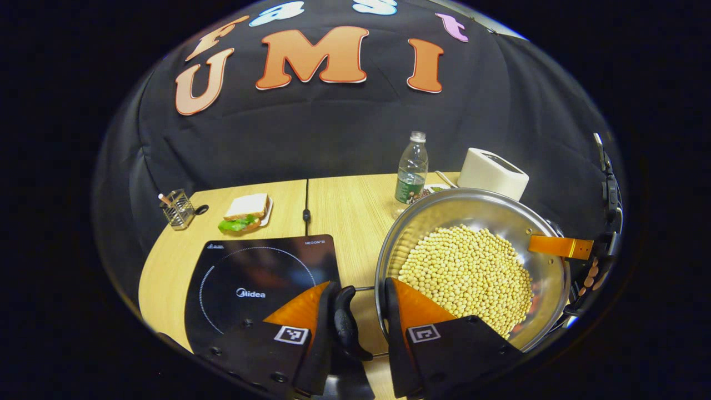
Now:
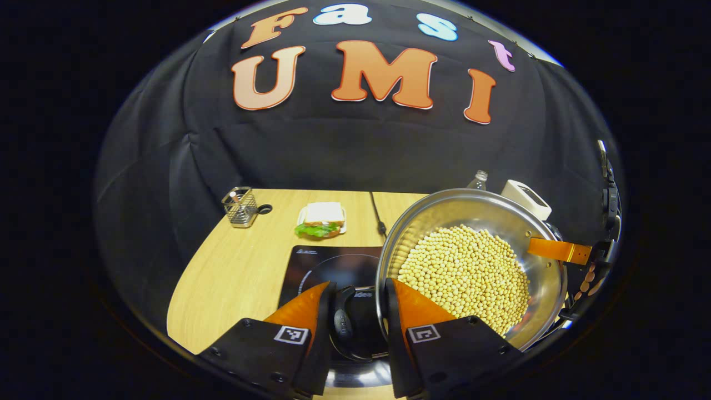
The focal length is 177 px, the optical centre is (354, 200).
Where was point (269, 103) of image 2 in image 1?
[202, 105]
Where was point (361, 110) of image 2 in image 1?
[290, 95]
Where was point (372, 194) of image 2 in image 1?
[309, 181]
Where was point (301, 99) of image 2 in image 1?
[230, 95]
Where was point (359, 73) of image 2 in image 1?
[282, 59]
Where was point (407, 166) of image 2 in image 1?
[347, 149]
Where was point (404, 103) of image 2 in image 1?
[332, 80]
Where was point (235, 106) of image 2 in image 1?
[177, 114]
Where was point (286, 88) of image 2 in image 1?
[216, 88]
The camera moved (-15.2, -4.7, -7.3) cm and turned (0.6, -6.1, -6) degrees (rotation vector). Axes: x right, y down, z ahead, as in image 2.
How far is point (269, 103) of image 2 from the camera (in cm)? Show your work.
In image 1: (202, 105)
Lens distortion: too large to triangulate
Estimated depth ≈ 50.6 cm
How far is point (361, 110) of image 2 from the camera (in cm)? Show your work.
In image 1: (290, 95)
Lens distortion: too large to triangulate
Estimated depth ≈ 55.0 cm
